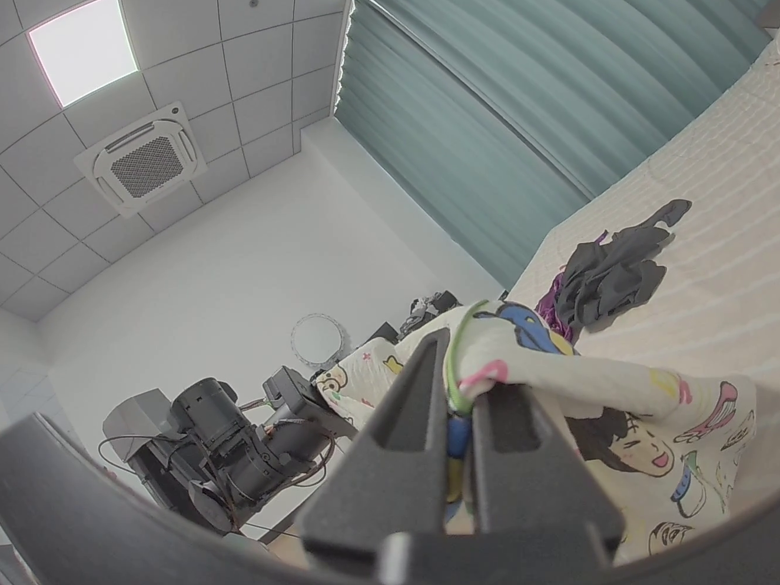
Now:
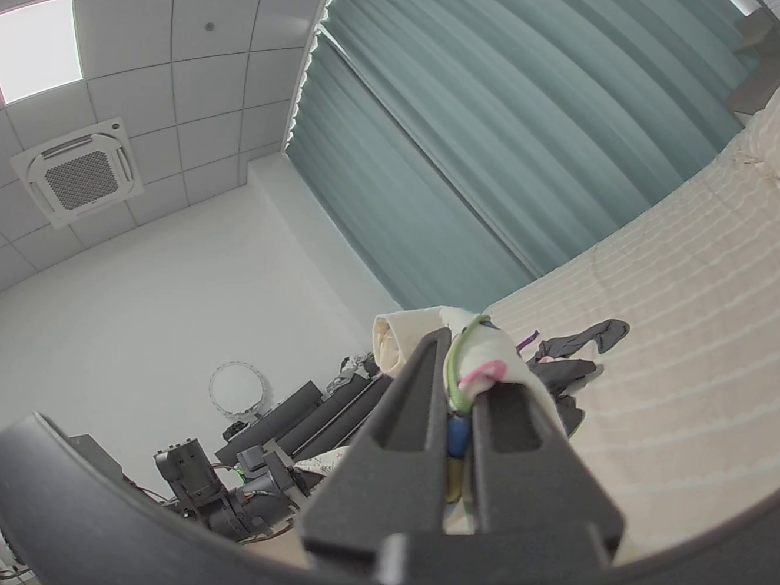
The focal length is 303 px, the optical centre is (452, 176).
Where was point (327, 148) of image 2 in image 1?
[377, 104]
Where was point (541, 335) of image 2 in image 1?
[611, 231]
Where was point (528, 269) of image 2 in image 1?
[583, 193]
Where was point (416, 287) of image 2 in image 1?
[476, 225]
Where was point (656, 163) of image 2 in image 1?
[696, 78]
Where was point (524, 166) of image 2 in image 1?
[573, 94]
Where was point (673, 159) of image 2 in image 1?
[711, 74]
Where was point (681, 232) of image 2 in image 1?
[725, 128]
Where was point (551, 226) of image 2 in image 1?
[603, 149]
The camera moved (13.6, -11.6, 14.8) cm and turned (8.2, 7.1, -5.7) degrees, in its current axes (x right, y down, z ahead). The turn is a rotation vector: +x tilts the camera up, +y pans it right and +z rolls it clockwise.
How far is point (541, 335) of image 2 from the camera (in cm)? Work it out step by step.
In image 1: (611, 231)
Lens distortion: too large to triangulate
Estimated depth ≈ 92.1 cm
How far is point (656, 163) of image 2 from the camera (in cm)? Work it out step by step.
In image 1: (696, 78)
Lens distortion: too large to triangulate
Estimated depth ≈ 128.9 cm
